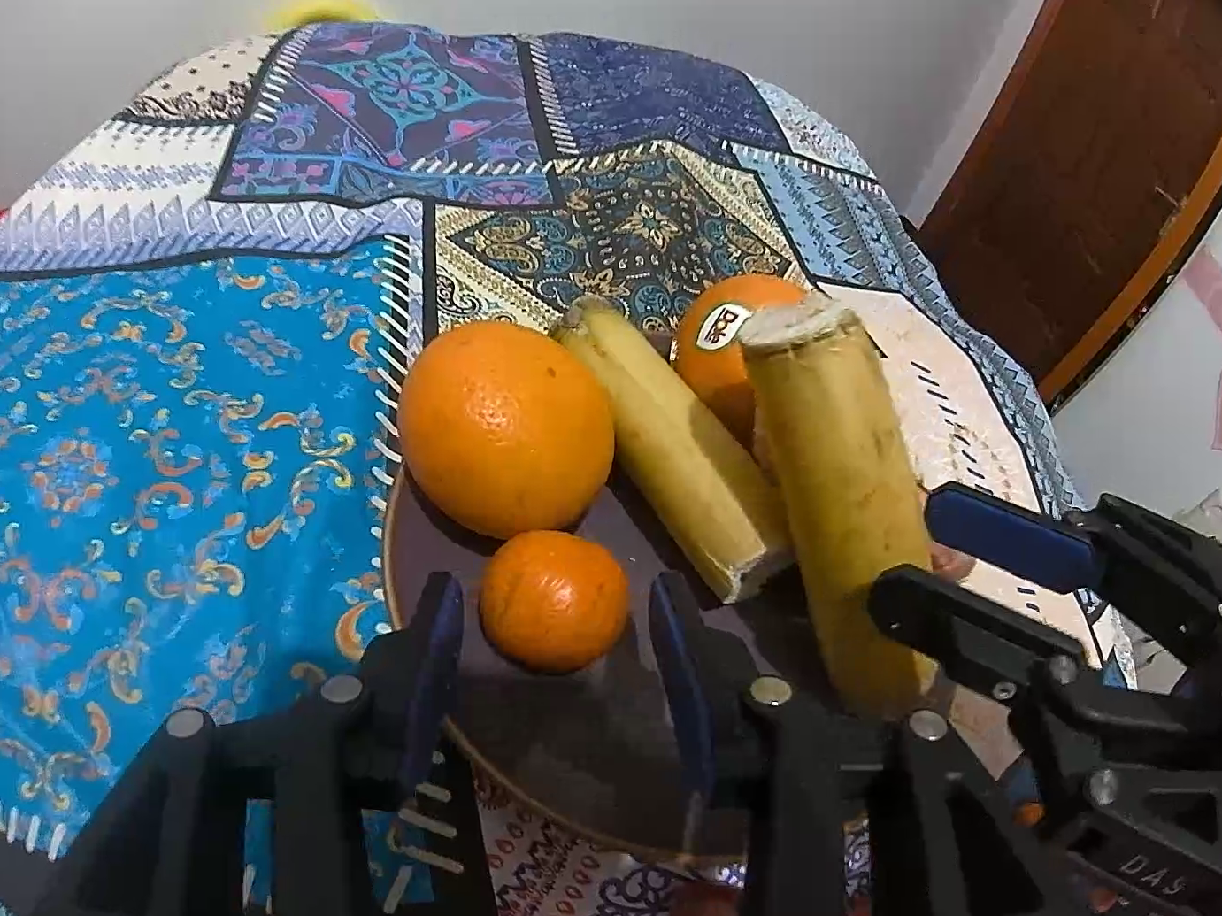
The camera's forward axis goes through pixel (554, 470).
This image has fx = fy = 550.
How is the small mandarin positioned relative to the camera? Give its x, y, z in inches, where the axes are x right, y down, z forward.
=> [0.0, 1.3, 4.5]
